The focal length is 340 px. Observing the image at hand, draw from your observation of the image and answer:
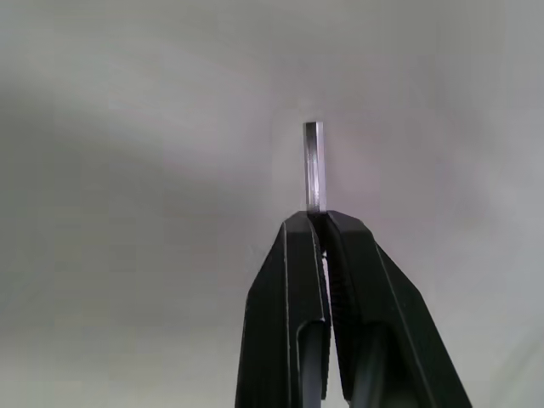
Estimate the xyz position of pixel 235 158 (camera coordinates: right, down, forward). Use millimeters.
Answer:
(-10, -13, 99)

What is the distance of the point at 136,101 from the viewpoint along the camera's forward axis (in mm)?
90

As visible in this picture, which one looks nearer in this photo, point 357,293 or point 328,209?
point 357,293

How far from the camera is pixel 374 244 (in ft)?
0.242

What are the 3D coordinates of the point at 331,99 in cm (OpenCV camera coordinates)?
(1.9, -3.2, 10.2)

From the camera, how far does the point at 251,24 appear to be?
9.0 centimetres

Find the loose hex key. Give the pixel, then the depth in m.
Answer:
(314, 166), 0.106 m

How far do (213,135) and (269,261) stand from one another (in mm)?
43

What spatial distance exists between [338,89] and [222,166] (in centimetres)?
4.2

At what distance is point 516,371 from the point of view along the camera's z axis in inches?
7.96

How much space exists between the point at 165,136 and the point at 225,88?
0.021 meters

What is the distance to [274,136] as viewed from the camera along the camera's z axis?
0.329ft

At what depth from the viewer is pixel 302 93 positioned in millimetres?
99

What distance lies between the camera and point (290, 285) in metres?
0.064

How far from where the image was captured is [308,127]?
10.2 cm
